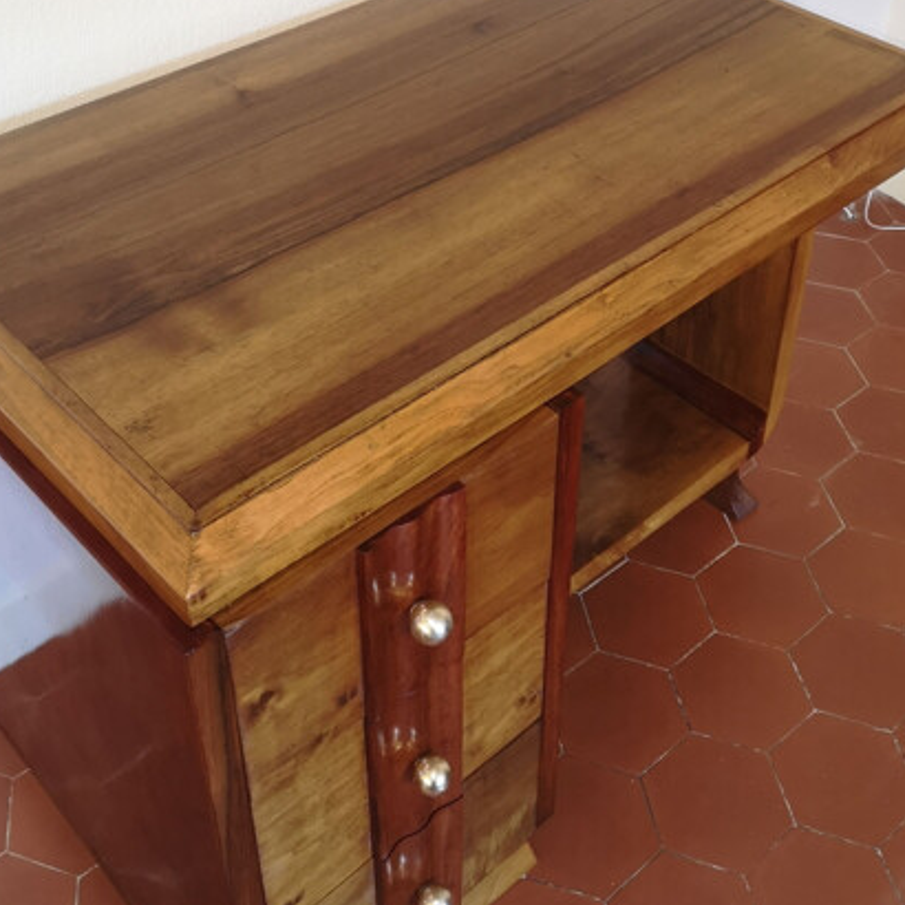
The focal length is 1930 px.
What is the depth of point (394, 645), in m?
1.512
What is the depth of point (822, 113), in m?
1.771
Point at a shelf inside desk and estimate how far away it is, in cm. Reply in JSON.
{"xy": [641, 462], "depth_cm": 206.1}
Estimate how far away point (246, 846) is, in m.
1.500
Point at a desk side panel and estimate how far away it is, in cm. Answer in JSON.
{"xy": [82, 689], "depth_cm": 163.9}
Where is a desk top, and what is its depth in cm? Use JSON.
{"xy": [363, 224], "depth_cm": 160.1}
